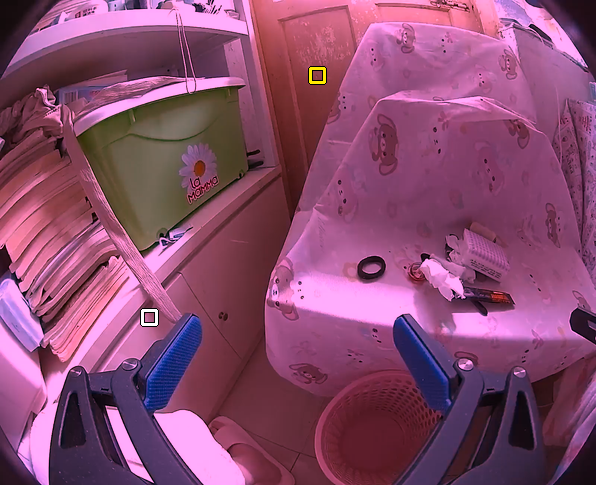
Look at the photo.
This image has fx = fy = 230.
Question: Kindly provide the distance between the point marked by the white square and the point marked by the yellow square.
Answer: about 0.781 m

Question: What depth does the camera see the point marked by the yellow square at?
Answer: about 0.574 m

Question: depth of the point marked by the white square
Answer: about 0.309 m

